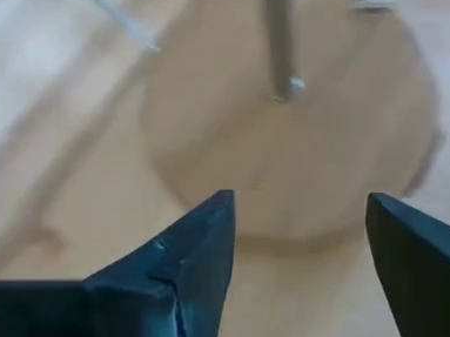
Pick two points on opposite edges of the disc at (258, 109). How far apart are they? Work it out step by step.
True span ≈ 16.7 cm
Endpoints: (144, 102), (436, 120)
Span in pixels = √((436 − 144)² + (120 − 102)²) = 293 px
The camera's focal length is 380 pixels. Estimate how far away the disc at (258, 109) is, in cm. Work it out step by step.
Distance = focal length × true span ÷ span in pixels = 380 × 16.7 ÷ 293 = 21.7 cm
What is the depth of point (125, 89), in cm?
24.0
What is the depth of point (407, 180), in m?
0.188
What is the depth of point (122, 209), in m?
0.202
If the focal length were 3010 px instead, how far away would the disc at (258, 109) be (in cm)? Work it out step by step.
Distance = focal length × true span ÷ span in pixels = 3010 × 16.7 ÷ 293 = 171.6 cm
